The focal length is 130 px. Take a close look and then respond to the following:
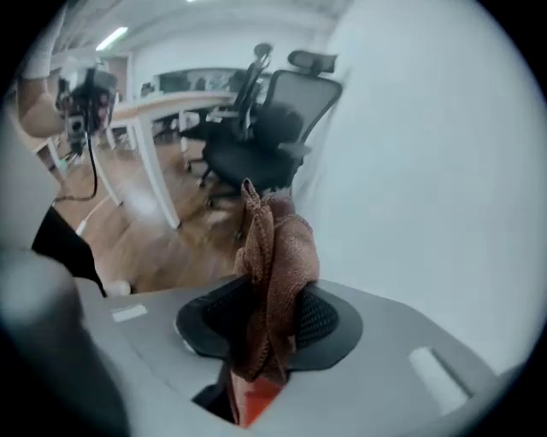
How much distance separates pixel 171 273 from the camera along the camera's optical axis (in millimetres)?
548

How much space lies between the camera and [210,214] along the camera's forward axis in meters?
0.855

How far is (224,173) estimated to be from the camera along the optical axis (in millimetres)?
587

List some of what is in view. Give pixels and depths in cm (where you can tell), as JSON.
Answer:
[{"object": "red box", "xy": [254, 401]}, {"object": "cloth", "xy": [275, 256], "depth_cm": 9.7}]

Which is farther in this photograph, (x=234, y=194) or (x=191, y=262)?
(x=234, y=194)

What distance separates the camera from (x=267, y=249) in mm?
97

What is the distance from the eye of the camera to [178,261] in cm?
60.1

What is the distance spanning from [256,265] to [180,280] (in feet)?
2.359

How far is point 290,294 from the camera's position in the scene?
83 mm

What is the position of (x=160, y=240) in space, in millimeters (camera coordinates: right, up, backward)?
(-686, -143, -625)

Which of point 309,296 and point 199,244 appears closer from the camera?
point 309,296

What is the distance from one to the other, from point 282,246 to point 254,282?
39 mm

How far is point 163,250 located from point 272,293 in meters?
0.828

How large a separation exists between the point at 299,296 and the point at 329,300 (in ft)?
0.083

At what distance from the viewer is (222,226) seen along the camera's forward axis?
0.832 metres

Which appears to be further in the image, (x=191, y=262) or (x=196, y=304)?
(x=191, y=262)

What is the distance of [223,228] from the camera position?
2.709 ft

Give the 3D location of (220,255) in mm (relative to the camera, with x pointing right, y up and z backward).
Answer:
(-313, -230, -713)
